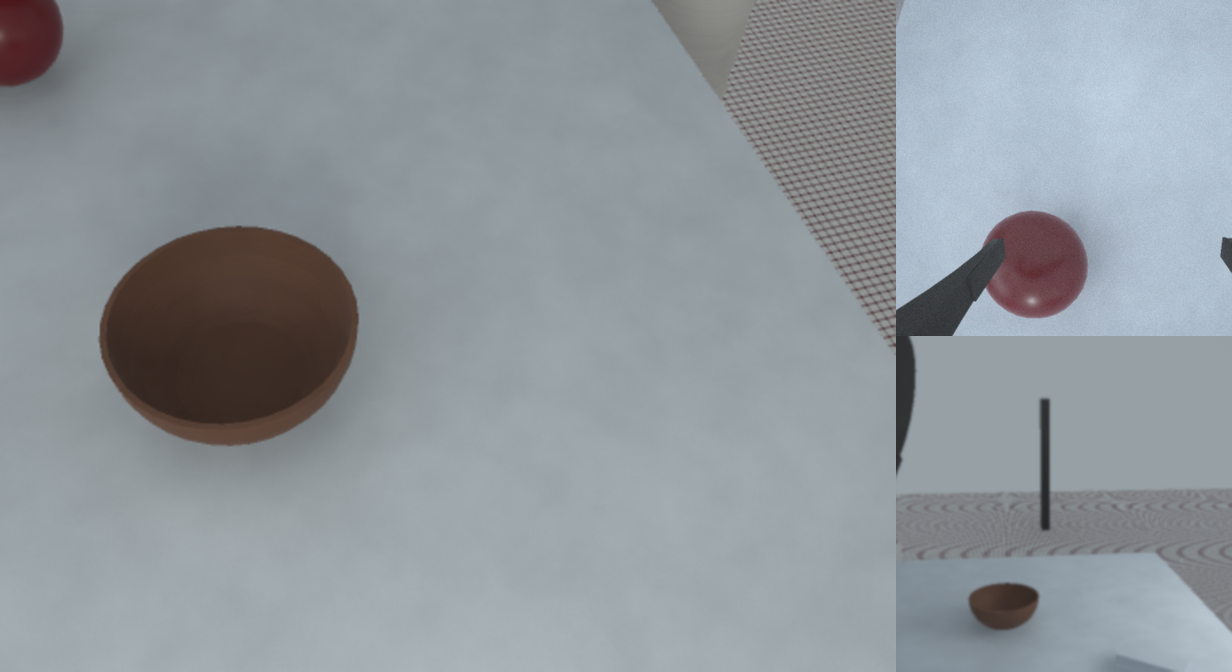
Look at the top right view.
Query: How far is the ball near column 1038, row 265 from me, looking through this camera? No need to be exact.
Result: Its depth is about 17 cm.
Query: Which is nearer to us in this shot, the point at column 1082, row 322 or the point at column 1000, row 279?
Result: Looks like the point at column 1000, row 279.
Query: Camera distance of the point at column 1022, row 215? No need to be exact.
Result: It's 19 cm away.
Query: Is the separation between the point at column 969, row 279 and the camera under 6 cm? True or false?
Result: false
